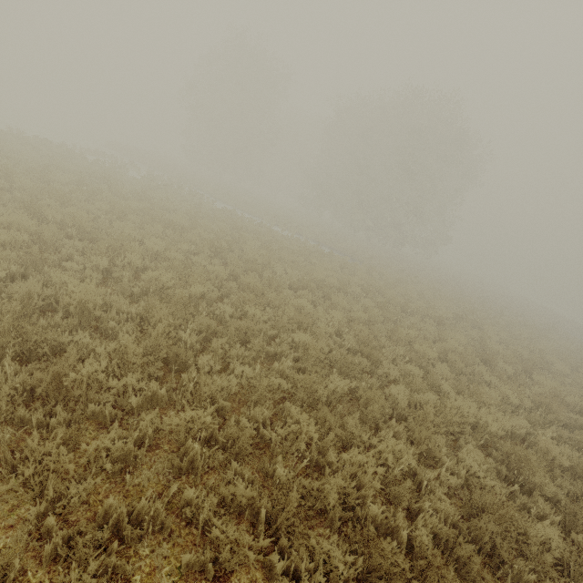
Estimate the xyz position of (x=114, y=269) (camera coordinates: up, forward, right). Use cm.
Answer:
(53, 691, -420)

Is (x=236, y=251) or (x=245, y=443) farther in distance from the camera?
(x=236, y=251)

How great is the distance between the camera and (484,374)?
8836 millimetres

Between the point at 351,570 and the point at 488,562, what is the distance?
7.92ft

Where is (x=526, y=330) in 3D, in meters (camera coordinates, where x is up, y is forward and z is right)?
(-2.39, 18.03, 14.57)

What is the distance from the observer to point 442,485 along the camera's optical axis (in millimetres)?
4277

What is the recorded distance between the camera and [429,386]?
6605mm

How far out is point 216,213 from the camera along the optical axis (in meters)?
17.0

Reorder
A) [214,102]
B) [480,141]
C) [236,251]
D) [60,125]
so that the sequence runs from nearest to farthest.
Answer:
[236,251] < [480,141] < [214,102] < [60,125]

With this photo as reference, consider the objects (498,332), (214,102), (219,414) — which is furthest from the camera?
(214,102)

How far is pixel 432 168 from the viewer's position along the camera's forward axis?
29.8 metres

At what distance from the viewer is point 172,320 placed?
17.9ft

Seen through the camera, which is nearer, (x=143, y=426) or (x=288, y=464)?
(x=143, y=426)

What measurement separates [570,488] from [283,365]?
6.03 meters

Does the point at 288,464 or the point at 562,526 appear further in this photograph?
the point at 562,526

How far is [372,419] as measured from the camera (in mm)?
5137

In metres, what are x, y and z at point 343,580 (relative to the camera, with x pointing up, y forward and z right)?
(-2.81, 2.83, 0.51)

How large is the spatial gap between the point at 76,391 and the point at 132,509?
1.51 metres
